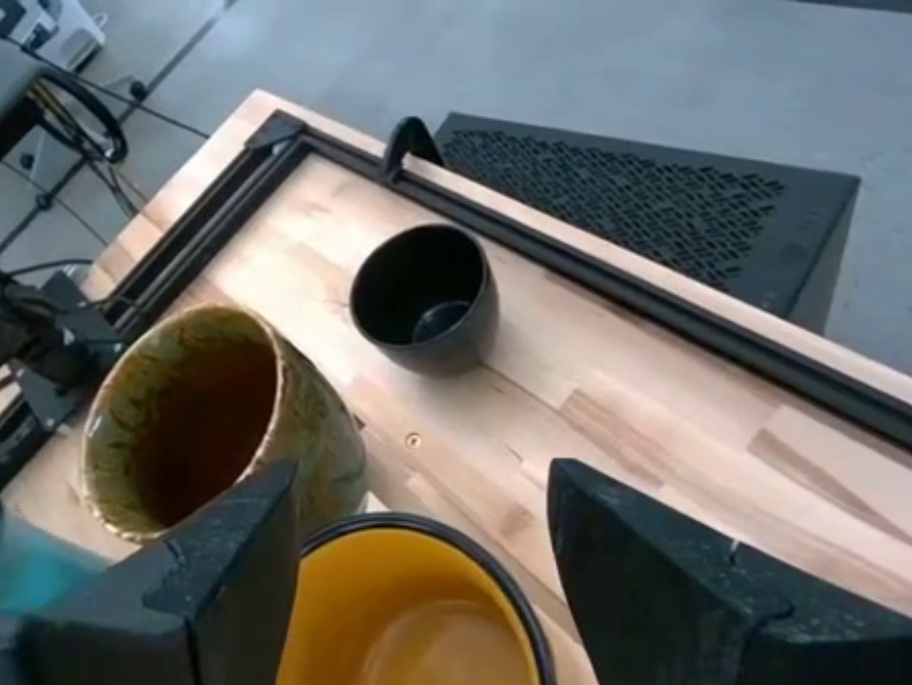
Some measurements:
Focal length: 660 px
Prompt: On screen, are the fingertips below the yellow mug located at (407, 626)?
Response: No.

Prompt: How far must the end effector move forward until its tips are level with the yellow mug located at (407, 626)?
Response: 4.8 inches.

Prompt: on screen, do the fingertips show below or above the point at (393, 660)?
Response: Above.

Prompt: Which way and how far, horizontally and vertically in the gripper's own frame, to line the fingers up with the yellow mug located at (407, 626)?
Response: 0.3 inches to the right and 5.4 inches down.

